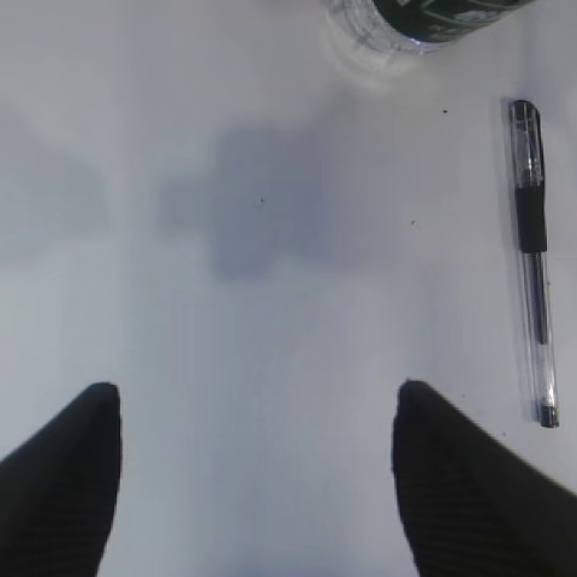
From the wrist camera view, how far is the pen at column 533, row 253 from the fingertips? Give it in centimetres. Number only.
Answer: 20.4
